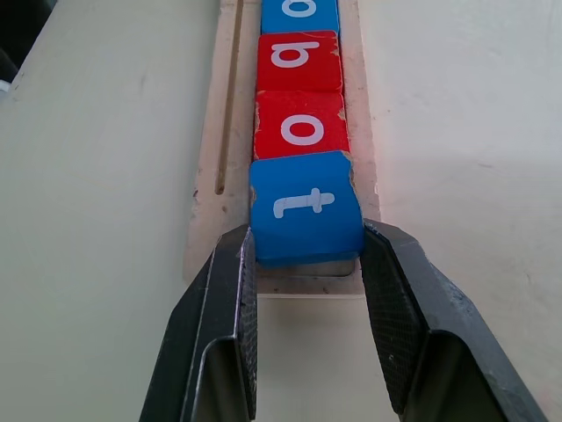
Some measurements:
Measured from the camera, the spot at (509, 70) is 14.1 centimeters away.
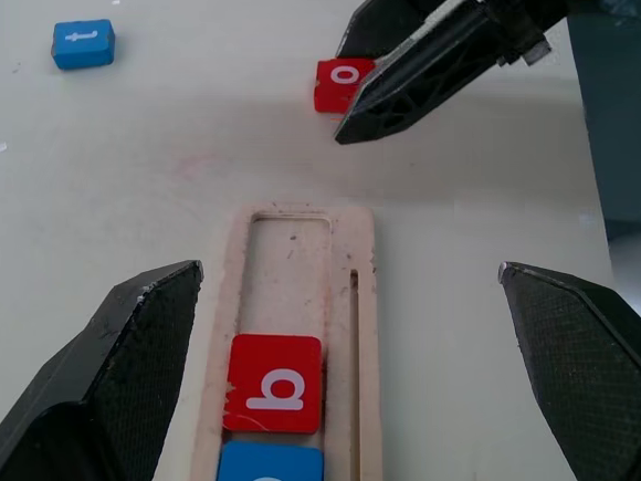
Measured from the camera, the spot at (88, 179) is 20.0 centimeters away.
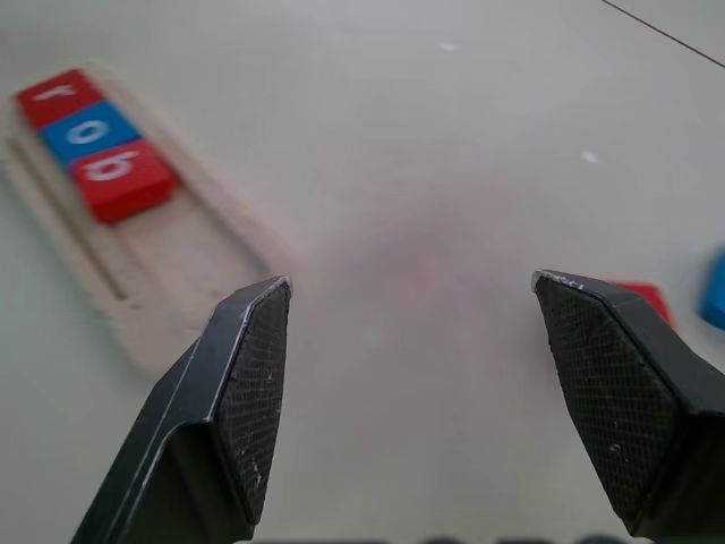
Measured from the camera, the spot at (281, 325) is 9.2 centimeters away.
